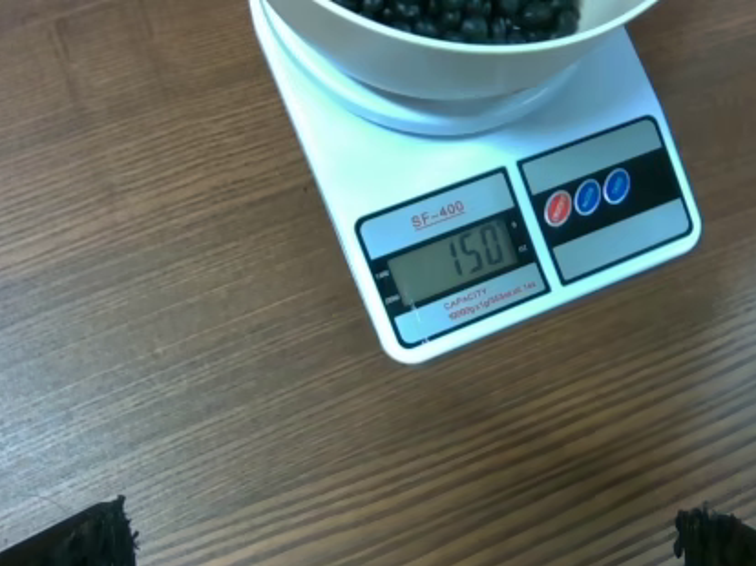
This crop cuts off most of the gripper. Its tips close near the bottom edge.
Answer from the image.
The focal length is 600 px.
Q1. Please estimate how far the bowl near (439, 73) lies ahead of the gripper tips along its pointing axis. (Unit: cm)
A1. 12.3 cm

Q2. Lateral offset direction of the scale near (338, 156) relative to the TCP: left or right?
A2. Left

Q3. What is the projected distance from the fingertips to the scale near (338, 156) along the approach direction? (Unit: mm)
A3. 170 mm

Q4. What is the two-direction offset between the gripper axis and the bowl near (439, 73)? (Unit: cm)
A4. 0.6 cm to the right, then 6.3 cm up

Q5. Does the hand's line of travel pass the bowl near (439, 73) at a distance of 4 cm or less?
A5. No

